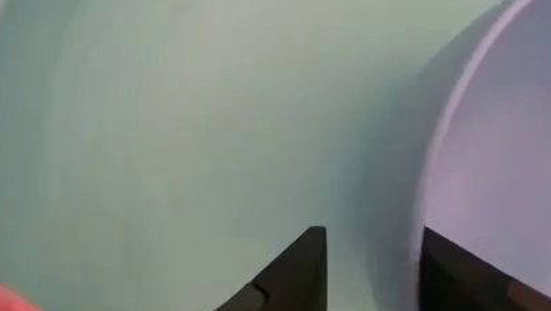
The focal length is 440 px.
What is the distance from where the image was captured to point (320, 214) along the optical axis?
0.509ft

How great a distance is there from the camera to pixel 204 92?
0.147 m

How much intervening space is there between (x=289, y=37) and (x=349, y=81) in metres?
0.026

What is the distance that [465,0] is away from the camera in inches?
6.53

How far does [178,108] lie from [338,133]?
0.055 m

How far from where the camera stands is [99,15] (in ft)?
0.474

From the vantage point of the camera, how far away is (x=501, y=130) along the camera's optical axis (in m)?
0.137

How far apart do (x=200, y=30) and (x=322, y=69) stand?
0.043 meters

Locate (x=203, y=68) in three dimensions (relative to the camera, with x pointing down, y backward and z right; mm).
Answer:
(-29, -147, -23)

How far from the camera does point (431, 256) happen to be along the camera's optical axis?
3.29 inches

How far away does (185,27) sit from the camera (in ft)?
0.481

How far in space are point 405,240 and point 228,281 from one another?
0.257 ft

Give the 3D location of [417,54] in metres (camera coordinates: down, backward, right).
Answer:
(-0.038, -0.162, 0.054)

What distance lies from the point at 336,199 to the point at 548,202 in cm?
7.3

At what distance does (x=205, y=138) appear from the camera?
14.7cm

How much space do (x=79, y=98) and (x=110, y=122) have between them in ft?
0.039

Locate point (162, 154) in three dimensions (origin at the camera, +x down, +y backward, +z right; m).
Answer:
(0.000, -0.145, -0.036)

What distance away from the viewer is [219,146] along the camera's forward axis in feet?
0.486
